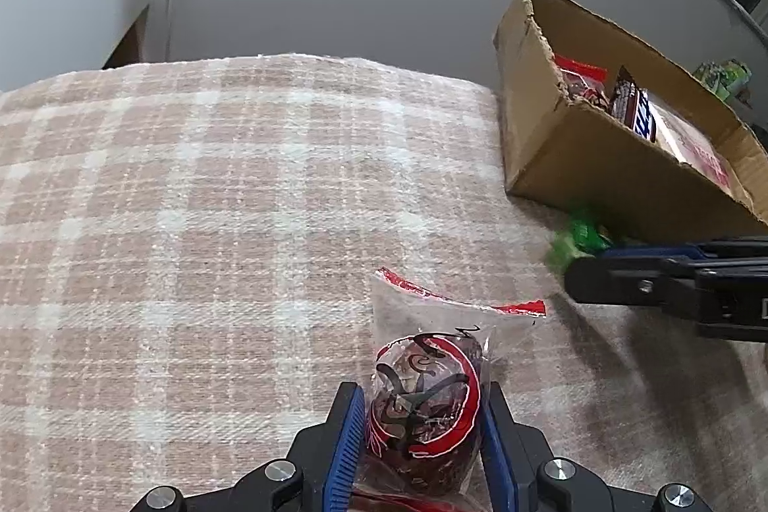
**Question:** Say the depth of the dark red treat at column 421, row 426. [mm]
**Answer:** 95

**Question:** Before I do anything, I need to know how wide the dark red treat at column 421, row 426 is. [mm]
**Answer:** 27

**Question:** The box at column 568, row 155 or the plaid cloth at column 136, row 292, which one's closer?
**Answer:** plaid cloth

